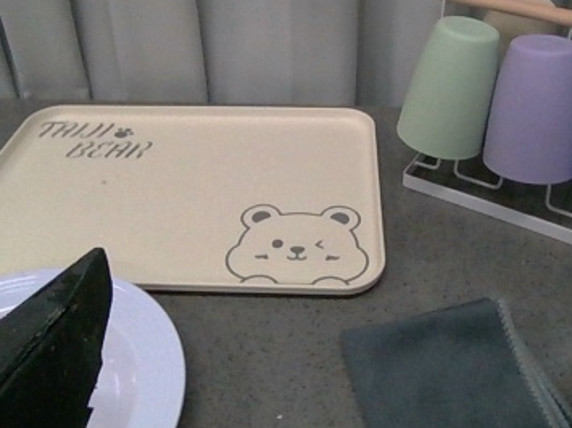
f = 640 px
is the gripper right of the grey cloth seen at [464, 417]
1) No
2) Yes
1) No

Moving forward 7 centimeters along where it's aimed, does the hand stay short of the grey cloth?
1) Yes
2) No
1) Yes

you need to point at the grey cloth - up or down in your camera picture?
1) up
2) down
2) down

